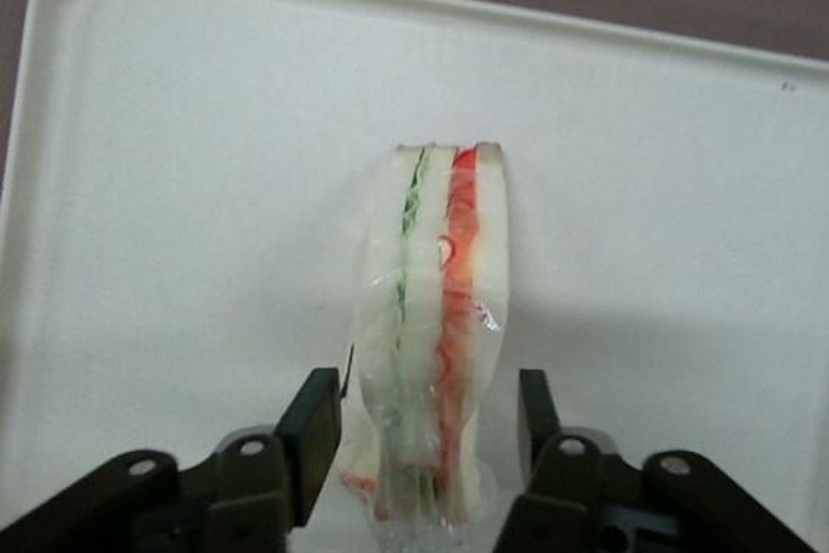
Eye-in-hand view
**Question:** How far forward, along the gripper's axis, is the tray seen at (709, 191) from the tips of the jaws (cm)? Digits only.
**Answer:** 10.0

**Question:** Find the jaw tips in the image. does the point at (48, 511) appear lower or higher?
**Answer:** lower

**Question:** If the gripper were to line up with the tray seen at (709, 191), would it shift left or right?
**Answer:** right

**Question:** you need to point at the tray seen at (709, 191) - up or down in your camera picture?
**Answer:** up

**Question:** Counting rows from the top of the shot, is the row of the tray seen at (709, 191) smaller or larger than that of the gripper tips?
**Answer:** smaller

